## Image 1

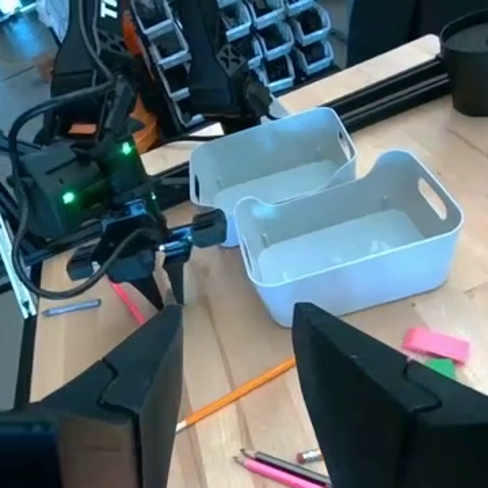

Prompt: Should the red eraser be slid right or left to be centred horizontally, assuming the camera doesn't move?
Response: left

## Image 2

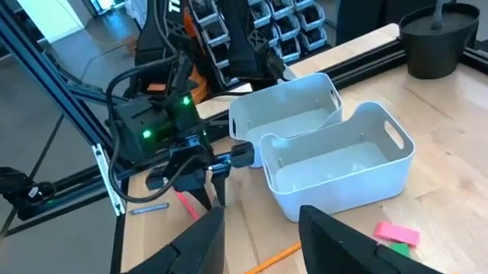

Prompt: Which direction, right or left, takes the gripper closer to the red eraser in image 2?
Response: right

